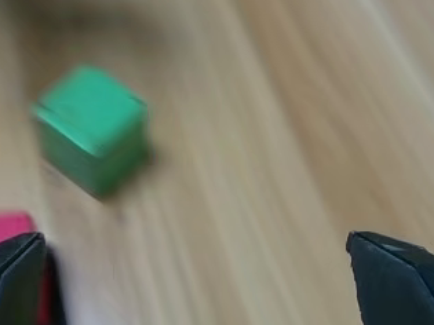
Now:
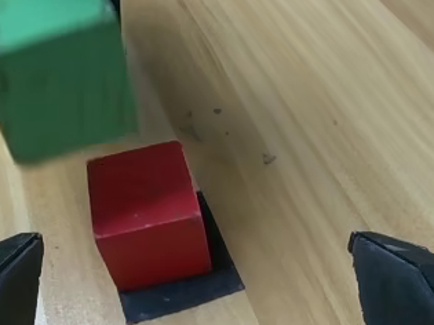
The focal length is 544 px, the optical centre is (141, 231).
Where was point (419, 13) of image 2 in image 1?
[295, 69]
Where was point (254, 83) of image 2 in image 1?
hidden
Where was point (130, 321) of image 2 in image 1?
out of view
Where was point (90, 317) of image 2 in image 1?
out of view
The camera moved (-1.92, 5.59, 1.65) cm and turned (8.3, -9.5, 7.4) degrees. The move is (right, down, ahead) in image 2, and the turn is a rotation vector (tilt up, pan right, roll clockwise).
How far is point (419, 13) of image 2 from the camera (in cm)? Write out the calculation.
Same point in image 1: (295, 69)
Lens distortion: small
With the camera's turn undone = (295, 69) rotated by (-8.3, 9.5, -7.4) degrees = (372, 120)
Disparity in y = 120 - 13 = 107 px
Pixels from centre = 120 - 231 = -111 px
Depth = (focal length * move down - pixels from centre * move ahead) / disparity = (544 * 5.59 - (-111) * 1.65) / 107 = (3040.96 - (-183.15)) / 107 = 3224.11 / 107 = 30.1 cm
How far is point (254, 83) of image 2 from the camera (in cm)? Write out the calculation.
Same point in image 1: hidden, so can't triangulate
Depth by eye ≈ 28.5 cm
